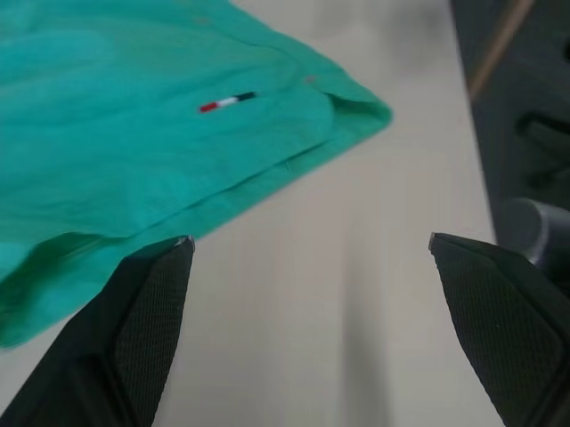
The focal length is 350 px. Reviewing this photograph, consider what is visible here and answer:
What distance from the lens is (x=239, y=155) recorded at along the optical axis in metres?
0.19

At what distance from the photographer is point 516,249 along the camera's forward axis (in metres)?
0.33

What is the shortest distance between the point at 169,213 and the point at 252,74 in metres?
0.12

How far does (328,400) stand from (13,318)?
0.12 m

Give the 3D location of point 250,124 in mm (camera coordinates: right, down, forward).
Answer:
(-20, -53, 208)

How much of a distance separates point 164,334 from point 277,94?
183 mm

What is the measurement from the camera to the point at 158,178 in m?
0.18

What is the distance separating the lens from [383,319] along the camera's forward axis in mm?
148

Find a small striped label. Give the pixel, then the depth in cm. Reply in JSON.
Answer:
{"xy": [227, 100], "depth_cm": 21.5}

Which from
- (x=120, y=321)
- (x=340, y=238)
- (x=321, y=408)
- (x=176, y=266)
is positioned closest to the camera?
(x=120, y=321)

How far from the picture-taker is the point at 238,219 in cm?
17.1

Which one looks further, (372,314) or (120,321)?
(372,314)

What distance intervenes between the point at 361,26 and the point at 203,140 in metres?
0.18

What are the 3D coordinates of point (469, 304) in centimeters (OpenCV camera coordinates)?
(4.3, 2.1, 8.1)

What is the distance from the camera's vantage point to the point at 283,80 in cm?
23.2

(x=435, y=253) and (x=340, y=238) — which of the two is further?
(x=340, y=238)

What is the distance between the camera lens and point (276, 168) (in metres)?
0.19

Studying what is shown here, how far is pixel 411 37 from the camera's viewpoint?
0.28 metres
